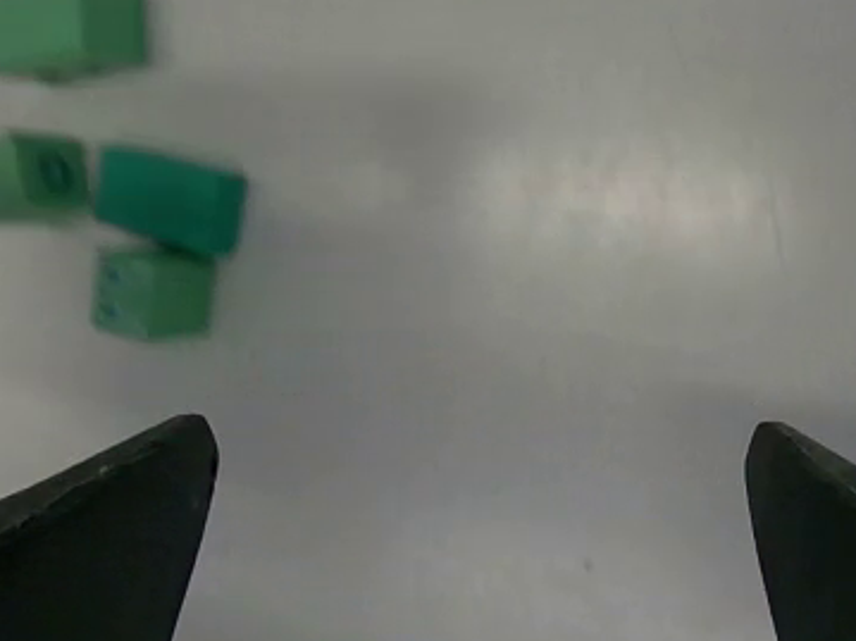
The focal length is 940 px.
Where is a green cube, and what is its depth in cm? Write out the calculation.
Position in the image: (153, 294)
Endpoints: (96, 294), (213, 294)
Apparent span = 213 - 96 = 117 px
Actual span ≈ 4.0 cm
Distance = focal length * actual span / apparent span = 940 * 4.0 / 117 = 32.1 cm
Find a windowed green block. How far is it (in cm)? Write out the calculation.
Position in the image: (182, 203)
Endpoints: (157, 241), (178, 160)
Apparent span = sqrt((178 - 157)^2 + (241 - 160)^2) = 84 px
Actual span ≈ 3.0 cm
Distance = focal length * actual span / apparent span = 940 * 3.0 / 84 = 33.6 cm
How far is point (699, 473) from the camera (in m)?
0.270
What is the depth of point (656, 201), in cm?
27.1
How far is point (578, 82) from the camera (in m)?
0.278
